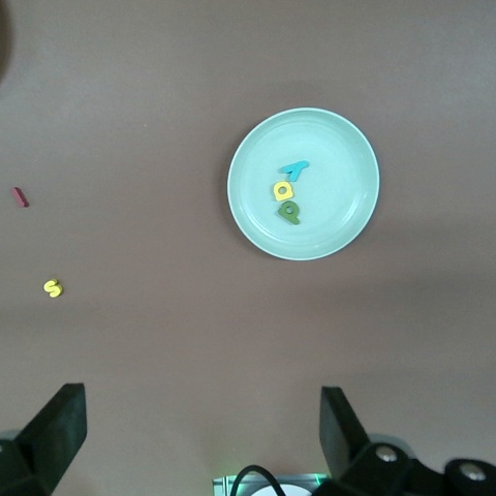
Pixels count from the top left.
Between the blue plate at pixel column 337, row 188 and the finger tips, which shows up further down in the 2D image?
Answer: The finger tips
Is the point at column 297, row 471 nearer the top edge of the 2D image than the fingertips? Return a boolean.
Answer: False
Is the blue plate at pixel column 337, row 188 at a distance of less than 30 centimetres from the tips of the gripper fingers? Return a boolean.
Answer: False
